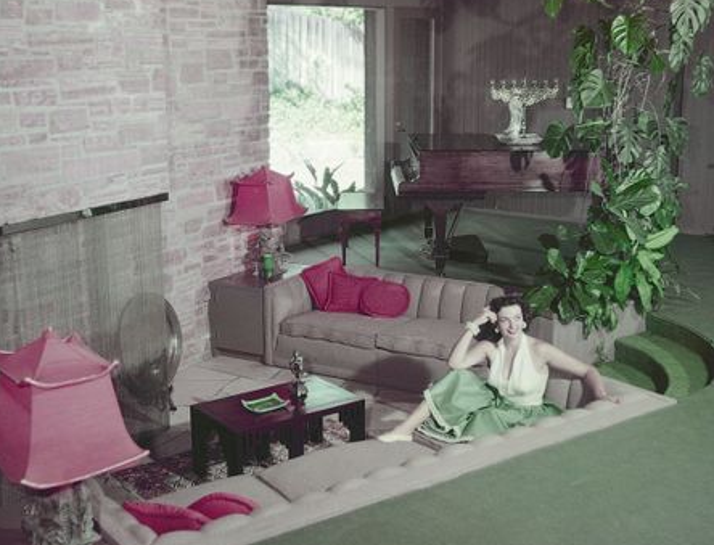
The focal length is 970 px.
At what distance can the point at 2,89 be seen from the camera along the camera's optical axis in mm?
5285

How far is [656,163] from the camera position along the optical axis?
7504 millimetres

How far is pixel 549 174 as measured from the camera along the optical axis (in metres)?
8.71

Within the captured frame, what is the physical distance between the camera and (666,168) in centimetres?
755

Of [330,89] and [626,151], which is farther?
[330,89]

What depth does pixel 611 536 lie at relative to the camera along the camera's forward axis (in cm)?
378

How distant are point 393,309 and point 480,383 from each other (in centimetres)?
214

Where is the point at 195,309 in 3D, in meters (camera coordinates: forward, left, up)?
(7.65, 1.28, -0.29)

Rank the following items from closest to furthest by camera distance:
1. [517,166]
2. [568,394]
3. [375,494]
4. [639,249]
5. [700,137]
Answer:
[375,494] < [568,394] < [639,249] < [517,166] < [700,137]

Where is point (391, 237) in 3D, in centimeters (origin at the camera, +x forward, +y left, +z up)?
(1111, -40, 41)

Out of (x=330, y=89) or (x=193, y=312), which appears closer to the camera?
(x=193, y=312)

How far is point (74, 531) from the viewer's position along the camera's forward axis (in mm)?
3463

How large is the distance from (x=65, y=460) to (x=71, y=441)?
6 centimetres

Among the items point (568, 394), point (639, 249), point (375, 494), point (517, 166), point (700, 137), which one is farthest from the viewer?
point (700, 137)

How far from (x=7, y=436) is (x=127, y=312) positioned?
10.9 feet

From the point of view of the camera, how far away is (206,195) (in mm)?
7586

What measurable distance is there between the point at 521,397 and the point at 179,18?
3874mm

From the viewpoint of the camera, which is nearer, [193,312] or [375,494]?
[375,494]

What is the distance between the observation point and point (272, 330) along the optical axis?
24.2 ft

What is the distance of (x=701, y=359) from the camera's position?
270 inches

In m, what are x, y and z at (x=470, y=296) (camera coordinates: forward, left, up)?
(7.08, -0.83, -0.18)

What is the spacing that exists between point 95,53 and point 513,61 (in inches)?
260

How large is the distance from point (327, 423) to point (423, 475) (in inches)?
103
